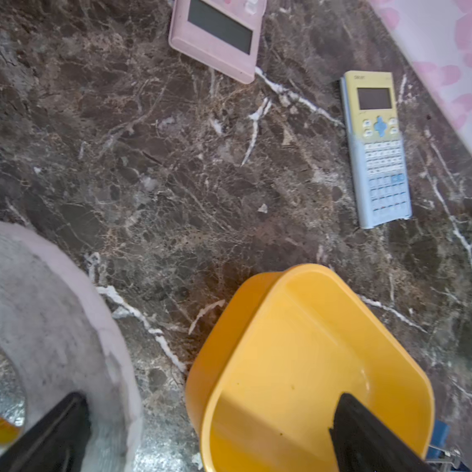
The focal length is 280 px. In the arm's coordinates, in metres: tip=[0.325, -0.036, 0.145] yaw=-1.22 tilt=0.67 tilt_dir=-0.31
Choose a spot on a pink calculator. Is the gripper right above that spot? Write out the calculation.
Pink calculator: pixel (216, 28)
Where the gripper would land: (134, 326)
Error right in the image ≈ 0.061 m
Error up in the image ≈ 0.229 m
Image right, in the arm's axes = (cos(yaw), sin(yaw)) = (cos(-1.22), sin(-1.22)) = (0.344, -0.939)
Image up, in the arm's axes = (-sin(yaw), cos(yaw)) = (0.939, 0.344)
Move = error right · image right + error up · image up = 0.061 · (0.344, -0.939) + 0.229 · (0.939, 0.344) = (0.236, 0.021) m
New position = tip + move = (0.325, -0.036) + (0.236, 0.021) = (0.561, -0.015) m
Length of the move = √(0.236² + 0.021²) = 0.237 m
Lined up (within 0.02 m)? 0.237 ≥ 0.02, so no
